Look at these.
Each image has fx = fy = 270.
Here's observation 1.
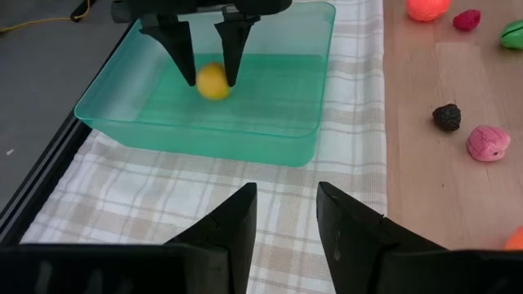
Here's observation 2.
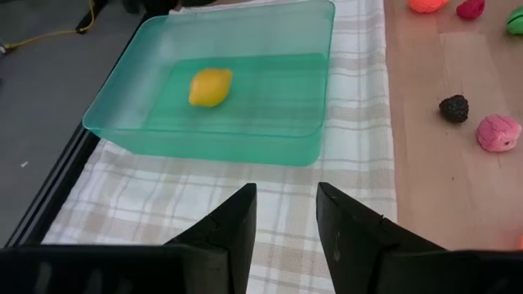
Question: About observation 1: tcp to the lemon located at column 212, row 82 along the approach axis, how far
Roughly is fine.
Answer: 8 in

